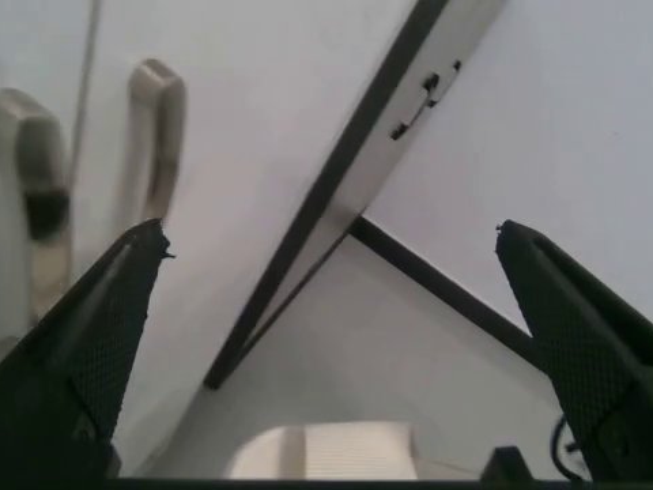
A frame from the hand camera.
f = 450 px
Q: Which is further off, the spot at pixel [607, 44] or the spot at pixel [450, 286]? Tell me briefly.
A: Looks like the spot at pixel [450, 286].
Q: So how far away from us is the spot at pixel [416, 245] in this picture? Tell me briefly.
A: It's roughly 45.9 in from the lens.
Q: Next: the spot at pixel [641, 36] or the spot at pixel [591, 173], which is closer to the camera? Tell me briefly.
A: The spot at pixel [641, 36].
